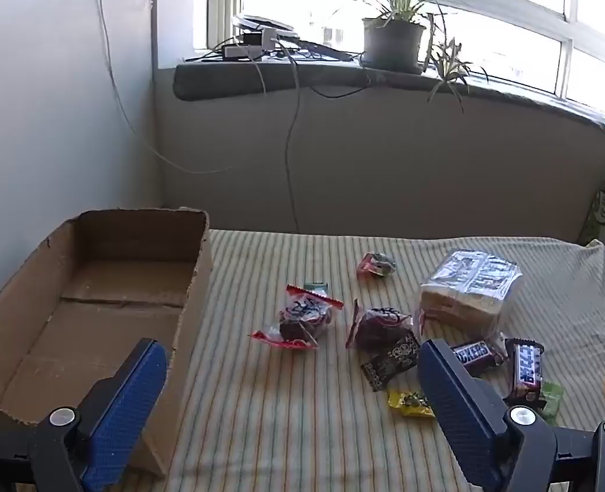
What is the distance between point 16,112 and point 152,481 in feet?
1.282

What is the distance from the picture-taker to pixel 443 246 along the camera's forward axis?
44.7cm

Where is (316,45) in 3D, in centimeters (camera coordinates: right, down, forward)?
(4.8, -61.7, 99.0)

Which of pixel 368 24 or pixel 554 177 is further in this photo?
pixel 554 177

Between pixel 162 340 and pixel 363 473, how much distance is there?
19.4 cm

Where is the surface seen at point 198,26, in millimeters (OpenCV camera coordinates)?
(-371, -797, 1093)

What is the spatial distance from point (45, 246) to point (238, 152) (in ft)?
1.656

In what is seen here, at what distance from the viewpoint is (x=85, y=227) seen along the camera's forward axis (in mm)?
360

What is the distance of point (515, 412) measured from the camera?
67 mm

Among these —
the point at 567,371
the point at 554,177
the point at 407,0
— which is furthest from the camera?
the point at 554,177

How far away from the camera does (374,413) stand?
241 mm

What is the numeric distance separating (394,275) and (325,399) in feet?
0.597

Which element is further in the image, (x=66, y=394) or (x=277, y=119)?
(x=277, y=119)

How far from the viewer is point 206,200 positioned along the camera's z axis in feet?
2.634

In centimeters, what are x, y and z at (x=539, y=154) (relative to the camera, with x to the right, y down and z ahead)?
(59.7, -22.9, 74.3)

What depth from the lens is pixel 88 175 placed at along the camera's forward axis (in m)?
0.474

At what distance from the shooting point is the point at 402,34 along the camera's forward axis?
25.28 inches

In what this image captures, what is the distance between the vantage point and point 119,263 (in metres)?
0.373

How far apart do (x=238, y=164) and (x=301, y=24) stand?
2.936ft

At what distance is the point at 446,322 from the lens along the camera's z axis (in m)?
0.319

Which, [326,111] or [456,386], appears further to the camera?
[326,111]

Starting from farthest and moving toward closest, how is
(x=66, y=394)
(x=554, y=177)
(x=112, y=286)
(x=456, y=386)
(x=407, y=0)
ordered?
(x=554, y=177) > (x=407, y=0) > (x=112, y=286) > (x=66, y=394) > (x=456, y=386)

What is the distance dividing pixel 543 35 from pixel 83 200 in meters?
1.907
